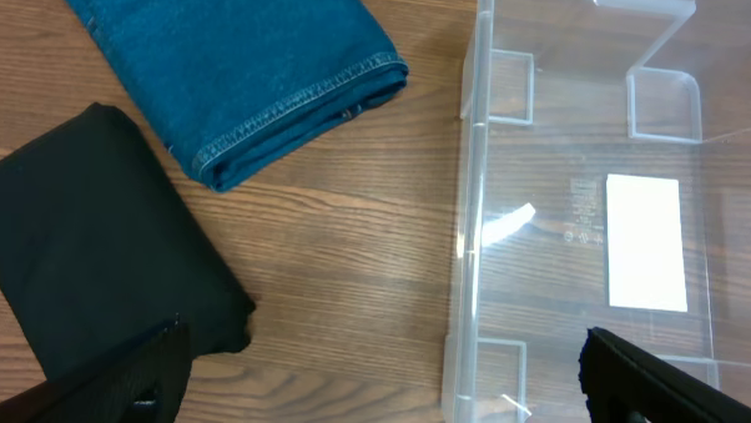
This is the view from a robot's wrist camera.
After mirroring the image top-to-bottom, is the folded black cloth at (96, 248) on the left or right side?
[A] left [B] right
[A] left
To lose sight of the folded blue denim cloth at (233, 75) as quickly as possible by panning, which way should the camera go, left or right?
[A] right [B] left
[A] right
